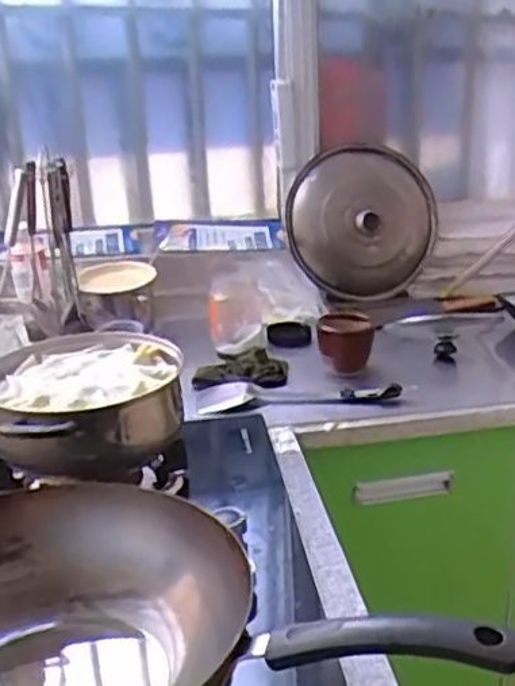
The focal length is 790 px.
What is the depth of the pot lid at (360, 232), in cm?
167.5
